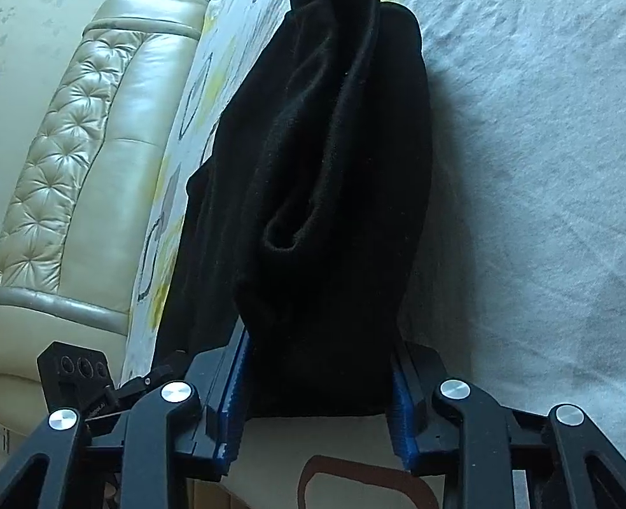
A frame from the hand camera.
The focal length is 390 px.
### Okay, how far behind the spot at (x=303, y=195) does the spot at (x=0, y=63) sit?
My estimate is 114.0 centimeters.

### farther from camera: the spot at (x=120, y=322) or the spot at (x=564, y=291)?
The spot at (x=120, y=322) sits farther back.

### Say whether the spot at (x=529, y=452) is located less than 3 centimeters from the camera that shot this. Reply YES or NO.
NO

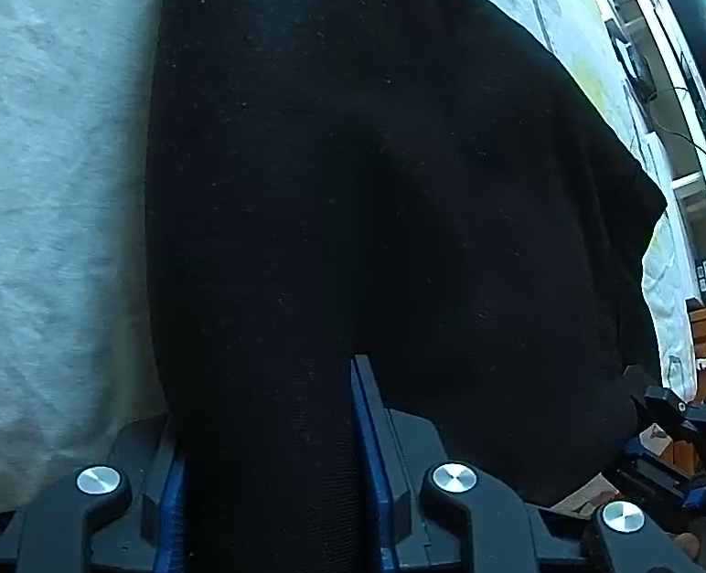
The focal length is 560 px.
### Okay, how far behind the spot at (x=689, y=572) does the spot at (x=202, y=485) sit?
My estimate is 3.0 centimeters.

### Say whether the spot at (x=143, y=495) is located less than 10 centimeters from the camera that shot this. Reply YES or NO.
YES

